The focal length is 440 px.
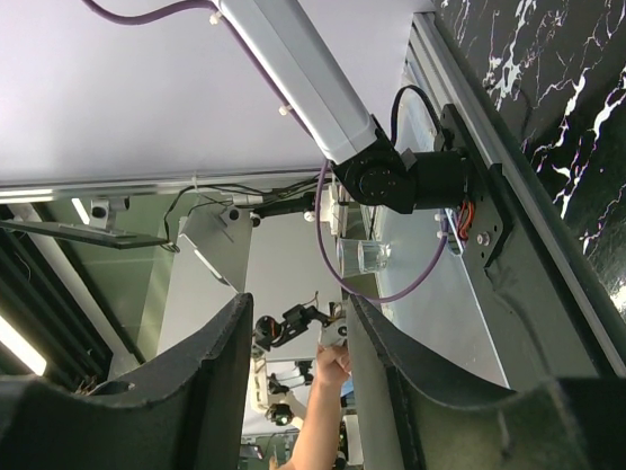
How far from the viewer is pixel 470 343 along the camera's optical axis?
50.7 centimetres

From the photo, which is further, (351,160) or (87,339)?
(87,339)

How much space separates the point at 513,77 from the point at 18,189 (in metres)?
0.87

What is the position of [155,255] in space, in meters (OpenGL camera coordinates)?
(-1.278, -0.166, -3.551)

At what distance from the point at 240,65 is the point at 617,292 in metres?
0.60

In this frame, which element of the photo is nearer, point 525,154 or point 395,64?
point 525,154

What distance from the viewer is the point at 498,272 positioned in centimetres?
43.0

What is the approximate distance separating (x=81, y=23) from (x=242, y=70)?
0.780 ft

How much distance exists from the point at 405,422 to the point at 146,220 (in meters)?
1.03

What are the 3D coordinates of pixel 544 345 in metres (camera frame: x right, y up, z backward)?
(0.187, -0.090, -0.357)

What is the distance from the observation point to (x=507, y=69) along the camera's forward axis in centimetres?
40.4

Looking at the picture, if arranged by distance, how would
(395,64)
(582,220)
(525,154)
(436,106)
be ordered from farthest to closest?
(395,64)
(436,106)
(525,154)
(582,220)

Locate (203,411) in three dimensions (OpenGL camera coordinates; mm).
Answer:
(-19, -30, -74)

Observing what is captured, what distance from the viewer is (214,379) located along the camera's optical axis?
0.08 metres

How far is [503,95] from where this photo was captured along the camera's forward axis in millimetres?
413

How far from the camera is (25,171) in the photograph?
82.0cm

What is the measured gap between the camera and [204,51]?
0.67 metres

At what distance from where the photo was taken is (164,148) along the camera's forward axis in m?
0.81

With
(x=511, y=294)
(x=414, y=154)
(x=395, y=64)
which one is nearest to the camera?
(x=511, y=294)

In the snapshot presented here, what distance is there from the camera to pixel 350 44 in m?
0.69

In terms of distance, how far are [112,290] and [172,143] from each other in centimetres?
341.4

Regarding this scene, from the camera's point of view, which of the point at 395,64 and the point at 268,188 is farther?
the point at 268,188

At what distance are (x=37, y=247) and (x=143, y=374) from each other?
365.3 cm
